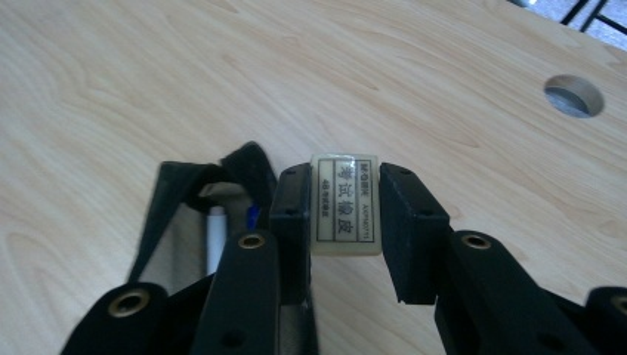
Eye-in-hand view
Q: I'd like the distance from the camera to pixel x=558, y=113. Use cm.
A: 27.8 cm.
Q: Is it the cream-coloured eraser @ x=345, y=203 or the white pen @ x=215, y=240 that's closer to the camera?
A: The cream-coloured eraser.
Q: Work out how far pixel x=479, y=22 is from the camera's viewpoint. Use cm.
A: 33.1 cm.
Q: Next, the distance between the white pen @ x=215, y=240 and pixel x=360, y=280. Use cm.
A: 10.5 cm.
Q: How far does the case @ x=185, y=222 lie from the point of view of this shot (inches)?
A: 9.3 in.
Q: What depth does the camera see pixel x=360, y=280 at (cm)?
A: 21.8 cm.
